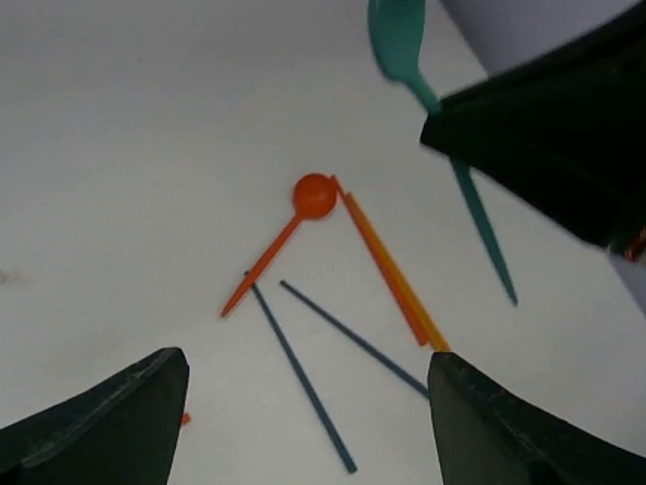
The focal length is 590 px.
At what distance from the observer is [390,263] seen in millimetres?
559

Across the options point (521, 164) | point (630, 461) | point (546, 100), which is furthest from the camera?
point (521, 164)

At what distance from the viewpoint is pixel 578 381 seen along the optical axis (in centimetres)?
60.0

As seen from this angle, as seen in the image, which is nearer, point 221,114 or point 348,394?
point 348,394

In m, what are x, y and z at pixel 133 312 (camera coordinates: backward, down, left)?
(-0.439, 0.053, 0.143)

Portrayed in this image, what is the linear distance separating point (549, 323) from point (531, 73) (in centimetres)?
48.3

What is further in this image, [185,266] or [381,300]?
[381,300]

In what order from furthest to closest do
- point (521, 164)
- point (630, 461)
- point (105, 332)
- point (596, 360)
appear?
point (596, 360) → point (105, 332) → point (521, 164) → point (630, 461)

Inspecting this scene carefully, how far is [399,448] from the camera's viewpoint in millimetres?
478

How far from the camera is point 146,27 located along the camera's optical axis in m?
0.570

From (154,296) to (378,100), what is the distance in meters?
0.346

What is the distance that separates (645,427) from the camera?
61.1 cm

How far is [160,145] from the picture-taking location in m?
0.516

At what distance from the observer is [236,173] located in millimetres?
536

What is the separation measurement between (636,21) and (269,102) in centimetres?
45.0

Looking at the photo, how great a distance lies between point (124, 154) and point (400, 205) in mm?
271

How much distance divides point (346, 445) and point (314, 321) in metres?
0.107

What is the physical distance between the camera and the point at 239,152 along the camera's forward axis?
54.8cm

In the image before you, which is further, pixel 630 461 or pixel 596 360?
pixel 596 360

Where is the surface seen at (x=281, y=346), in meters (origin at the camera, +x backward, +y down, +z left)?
(-0.476, 0.086, 0.034)

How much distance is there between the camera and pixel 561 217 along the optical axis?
212 mm

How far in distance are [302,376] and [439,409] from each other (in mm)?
345

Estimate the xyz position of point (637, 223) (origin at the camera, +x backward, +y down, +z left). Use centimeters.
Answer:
(-19.3, -0.6, -10.5)
